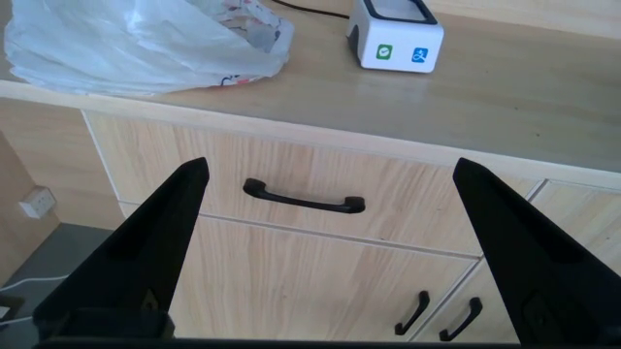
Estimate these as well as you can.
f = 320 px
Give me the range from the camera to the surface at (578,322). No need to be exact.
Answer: From the lens, the surface at (578,322) is about 72 millimeters away.
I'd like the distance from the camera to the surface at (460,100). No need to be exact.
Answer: The surface at (460,100) appears at a camera distance of 347 millimeters.
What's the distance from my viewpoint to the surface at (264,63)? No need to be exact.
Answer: From the viewpoint of this photo, the surface at (264,63) is 293 millimeters away.
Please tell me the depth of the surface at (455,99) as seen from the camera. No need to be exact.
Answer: The distance from the camera to the surface at (455,99) comes out to 348 millimeters.
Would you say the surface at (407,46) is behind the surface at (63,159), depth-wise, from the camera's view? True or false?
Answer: False
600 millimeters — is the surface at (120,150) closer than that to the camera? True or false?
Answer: True
